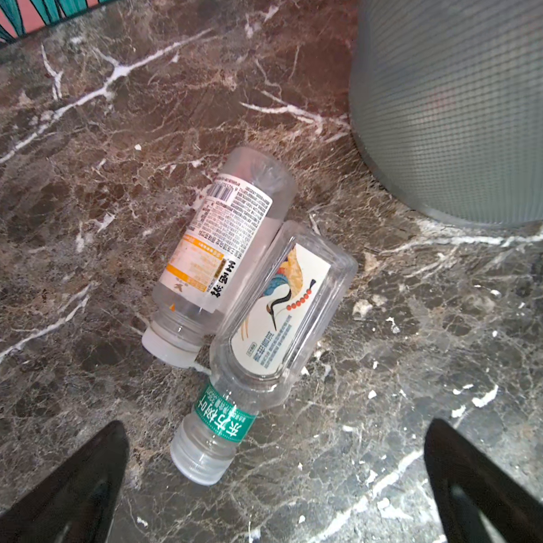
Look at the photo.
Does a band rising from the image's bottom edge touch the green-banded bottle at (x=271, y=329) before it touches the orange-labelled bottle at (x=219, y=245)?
yes
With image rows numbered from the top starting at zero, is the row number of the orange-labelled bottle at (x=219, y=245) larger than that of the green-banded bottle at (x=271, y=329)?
no
